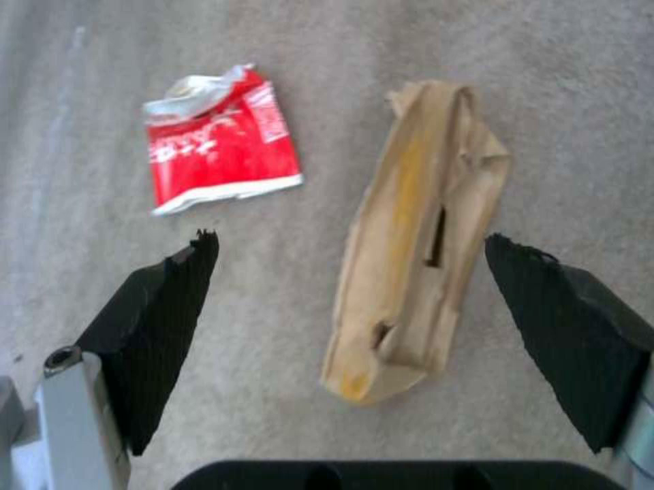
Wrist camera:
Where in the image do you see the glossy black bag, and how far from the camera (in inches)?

not in this picture

Point to the brown paper scrap, then give the depth in inches.

(409, 237), 8.4 in

Give me the depth of the surface at (556, 378). Report lengths in inches.

3.6

How much distance separates the camera from the red-and-white packet in inches?

12.6

